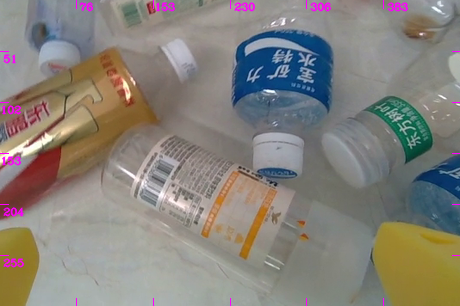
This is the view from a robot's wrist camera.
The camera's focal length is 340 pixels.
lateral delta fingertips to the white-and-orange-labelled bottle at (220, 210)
Right 1.0cm.
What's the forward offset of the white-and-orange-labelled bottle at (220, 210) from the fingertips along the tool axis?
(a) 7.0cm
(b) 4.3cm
(a)
